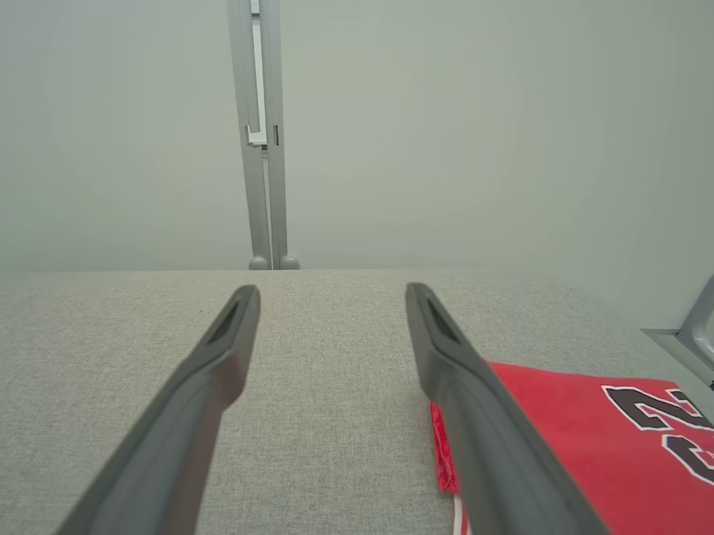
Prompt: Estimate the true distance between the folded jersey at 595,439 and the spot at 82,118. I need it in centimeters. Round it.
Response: About 82cm.

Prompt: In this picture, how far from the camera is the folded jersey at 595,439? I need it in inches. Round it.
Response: Maybe 10in.

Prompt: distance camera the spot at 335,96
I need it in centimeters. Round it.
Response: Depth: 64cm.

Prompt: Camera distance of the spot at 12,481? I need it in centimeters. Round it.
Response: Its depth is about 20cm.

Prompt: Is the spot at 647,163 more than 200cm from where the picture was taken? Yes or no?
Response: no

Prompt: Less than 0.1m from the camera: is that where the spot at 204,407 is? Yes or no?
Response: yes

